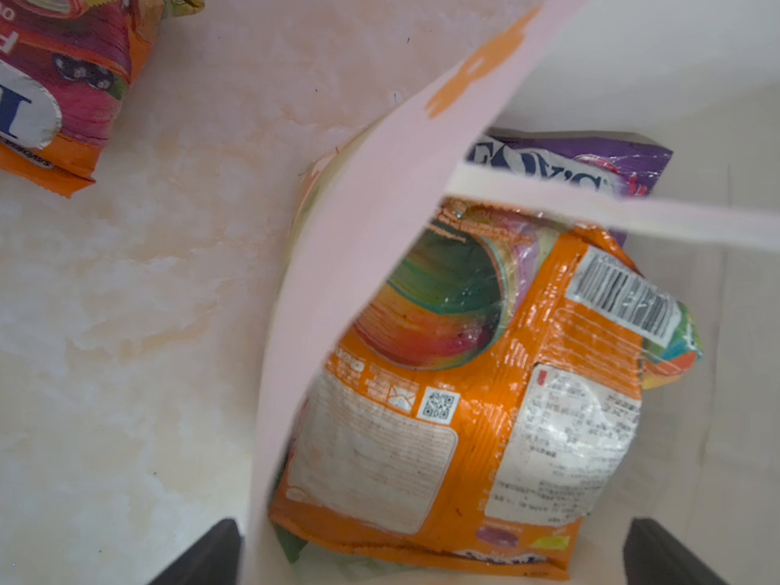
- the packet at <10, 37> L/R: Left.
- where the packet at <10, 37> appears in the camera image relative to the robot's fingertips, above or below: Above.
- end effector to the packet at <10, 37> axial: 0.15 metres.
